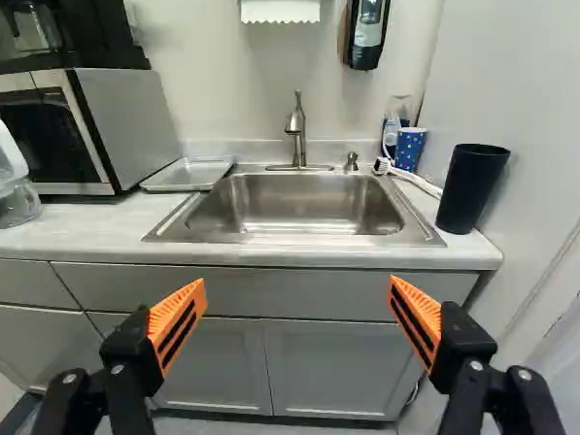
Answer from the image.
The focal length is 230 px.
Input: For this image, is the sink at 296,204 less than 2.2m away from the camera? (Y/N)
Output: Y
Input: What's the distance to the blue dotted cup at 409,150 from the camera position? I need it in metres.
Output: 0.770
Input: Any idea how far the black cup at 471,187 is from the blue dotted cup at 409,150? I need it in metres.
Output: 0.378
